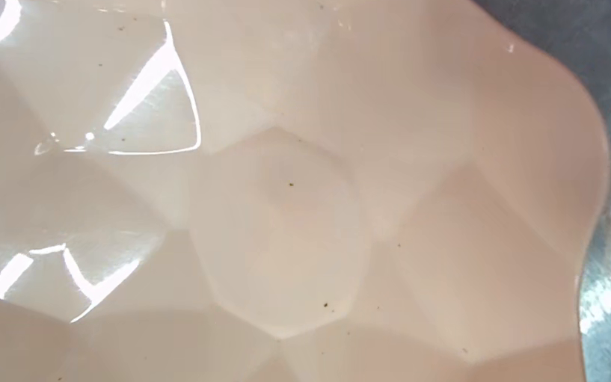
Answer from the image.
Query: Report the depth value at the surface at (452,114). Answer in m.
Result: 0.16 m from the camera.
Query: Report the depth value at the surface at (45,202). Answer in m.
Result: 0.23 m from the camera.
Query: Report the depth value at the surface at (206,276). Answer in m.
Result: 0.24 m from the camera.
Query: Report the depth value at the surface at (451,146). Answer in m.
Result: 0.17 m from the camera.
Query: Report the depth value at the surface at (179,128). Answer in m.
Result: 0.22 m from the camera.
Query: Report the depth value at the surface at (480,138). Answer in m.
Result: 0.15 m from the camera.
Query: Let me know the depth of the surface at (81,125). Answer in m.
Result: 0.23 m, roughly.
